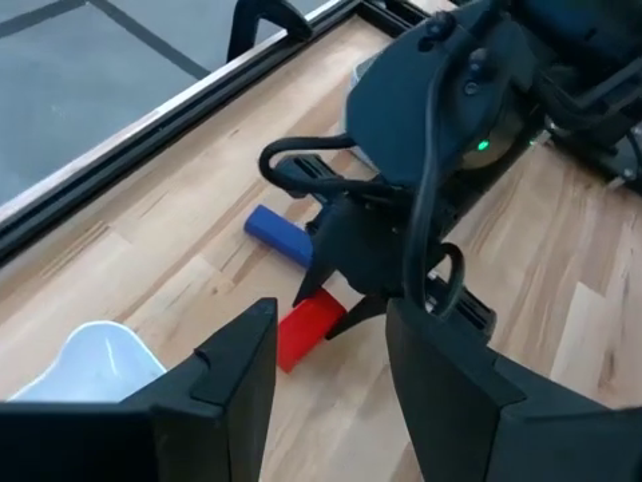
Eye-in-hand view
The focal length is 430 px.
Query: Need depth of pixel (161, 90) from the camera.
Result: 162.6 cm
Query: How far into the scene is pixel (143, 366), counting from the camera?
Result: 24.5 cm
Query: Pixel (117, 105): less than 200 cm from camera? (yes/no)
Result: yes
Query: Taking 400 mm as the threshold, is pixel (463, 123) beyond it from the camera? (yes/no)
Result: no
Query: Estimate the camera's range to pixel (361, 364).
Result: 35.2 cm
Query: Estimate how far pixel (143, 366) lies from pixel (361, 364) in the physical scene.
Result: 17.5 cm
